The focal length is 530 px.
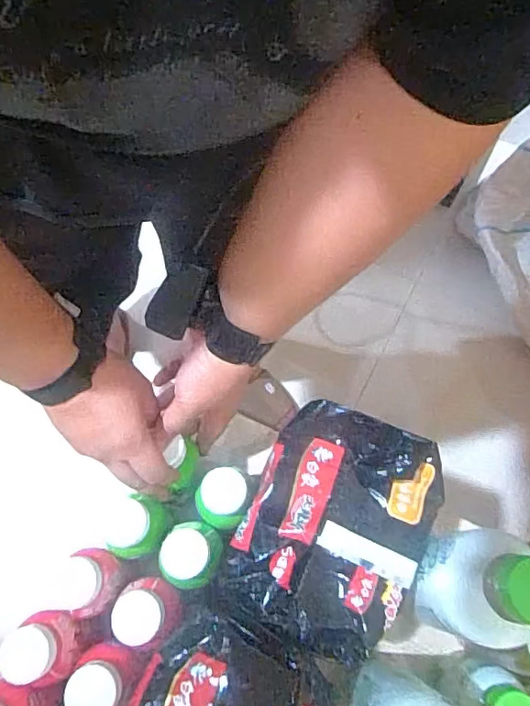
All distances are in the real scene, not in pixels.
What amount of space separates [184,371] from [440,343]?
857 mm

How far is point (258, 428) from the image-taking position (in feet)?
2.034

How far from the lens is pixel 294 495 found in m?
0.445

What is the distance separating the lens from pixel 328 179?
0.289 metres

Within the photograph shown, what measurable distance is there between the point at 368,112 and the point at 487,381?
110.4 cm

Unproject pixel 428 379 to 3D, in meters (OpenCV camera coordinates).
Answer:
(0.411, 0.066, 1.335)

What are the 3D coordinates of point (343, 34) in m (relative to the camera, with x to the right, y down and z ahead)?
(0.035, -0.143, 0.238)

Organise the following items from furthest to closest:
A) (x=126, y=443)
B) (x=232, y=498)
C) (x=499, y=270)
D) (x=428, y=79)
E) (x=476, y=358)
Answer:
(x=476, y=358)
(x=499, y=270)
(x=232, y=498)
(x=126, y=443)
(x=428, y=79)

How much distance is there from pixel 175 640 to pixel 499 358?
3.414 ft

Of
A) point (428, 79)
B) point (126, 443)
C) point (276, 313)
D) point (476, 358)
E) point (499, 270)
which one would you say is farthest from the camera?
point (476, 358)

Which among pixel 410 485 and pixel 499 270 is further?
pixel 499 270

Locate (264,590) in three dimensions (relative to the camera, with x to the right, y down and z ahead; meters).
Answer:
(0.000, 0.185, 0.412)

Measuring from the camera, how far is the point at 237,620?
0.405 m

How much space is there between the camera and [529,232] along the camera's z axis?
42.81 inches

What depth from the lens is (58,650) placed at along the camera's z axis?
1.433ft

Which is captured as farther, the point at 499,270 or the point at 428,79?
the point at 499,270

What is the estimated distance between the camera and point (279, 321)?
383mm

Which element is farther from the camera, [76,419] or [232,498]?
[232,498]

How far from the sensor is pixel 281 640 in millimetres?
395

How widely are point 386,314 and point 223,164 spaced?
2.894 ft

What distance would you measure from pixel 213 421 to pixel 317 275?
0.204 metres

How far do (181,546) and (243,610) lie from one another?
0.077 meters

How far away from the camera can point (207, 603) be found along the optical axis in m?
0.417
